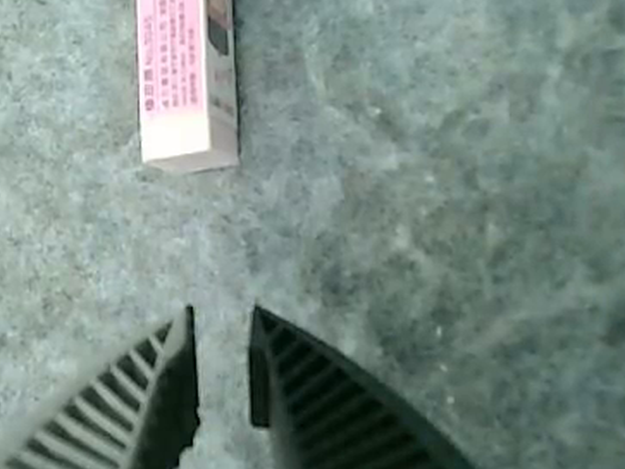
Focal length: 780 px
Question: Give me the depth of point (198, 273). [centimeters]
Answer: That's 15.5 cm.

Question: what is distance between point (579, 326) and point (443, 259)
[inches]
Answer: roughly 1.0 in

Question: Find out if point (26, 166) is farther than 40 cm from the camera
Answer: No

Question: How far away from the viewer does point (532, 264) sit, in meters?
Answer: 0.138 m.

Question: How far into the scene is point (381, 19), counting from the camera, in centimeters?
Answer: The camera is 15.0 cm from point (381, 19).

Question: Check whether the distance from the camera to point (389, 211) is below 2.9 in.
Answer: No

